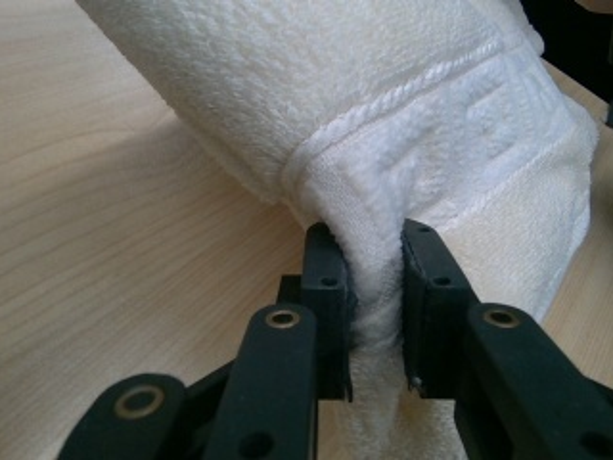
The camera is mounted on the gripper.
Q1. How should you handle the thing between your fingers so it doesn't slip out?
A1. Keep a firm, steady pinch on the bunched fabric and move it slowly so it doesn't slide free.

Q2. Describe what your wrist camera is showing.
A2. Two black gripper fingers are pinching a bunched piece of pale terry cloth that looks like a towel. Behind it is a light surface with a wood-grain pattern. There is a dark area in the top right corner.

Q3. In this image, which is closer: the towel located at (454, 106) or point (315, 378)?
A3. point (315, 378)

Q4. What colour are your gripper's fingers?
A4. The gripper's fingers are black.

